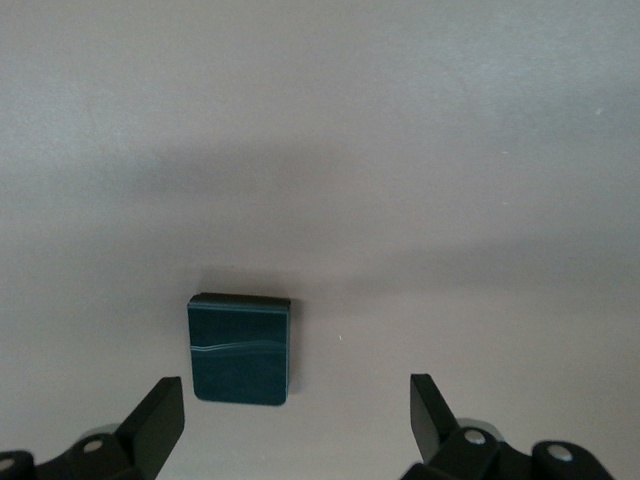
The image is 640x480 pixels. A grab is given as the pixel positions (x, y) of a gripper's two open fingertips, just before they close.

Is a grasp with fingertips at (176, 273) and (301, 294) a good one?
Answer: No

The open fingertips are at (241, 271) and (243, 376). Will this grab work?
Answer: No

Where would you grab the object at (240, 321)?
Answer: [[184, 342], [302, 352]]

